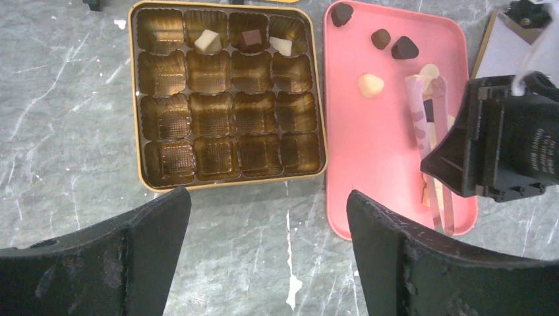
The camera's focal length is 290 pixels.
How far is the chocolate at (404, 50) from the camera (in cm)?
38.7
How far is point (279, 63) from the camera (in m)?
0.312
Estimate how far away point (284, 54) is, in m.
0.323
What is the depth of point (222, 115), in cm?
31.7
